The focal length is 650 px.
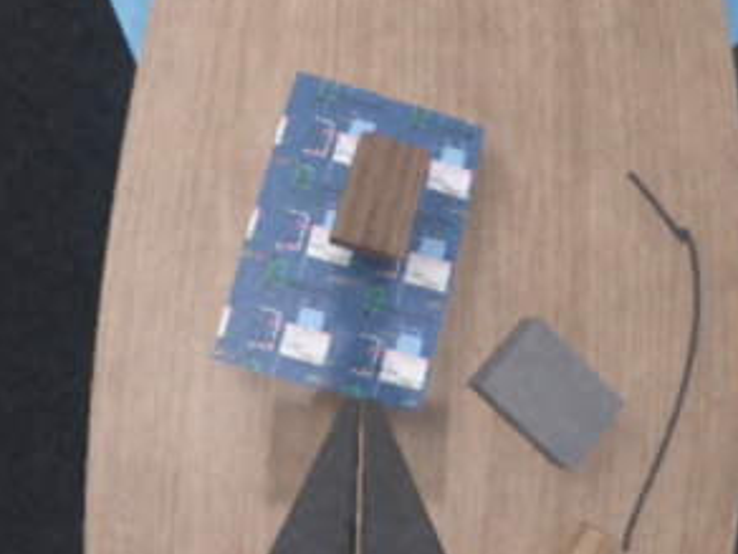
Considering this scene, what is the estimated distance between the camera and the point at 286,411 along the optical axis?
0.431m

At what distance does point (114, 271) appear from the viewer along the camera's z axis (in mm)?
422

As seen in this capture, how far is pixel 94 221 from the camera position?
3.422 ft

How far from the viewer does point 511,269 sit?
46.6cm

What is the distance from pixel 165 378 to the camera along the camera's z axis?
42.1 centimetres

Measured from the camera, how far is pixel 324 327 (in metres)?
0.418

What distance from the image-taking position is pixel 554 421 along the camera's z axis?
16.76 inches

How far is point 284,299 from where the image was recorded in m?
0.416
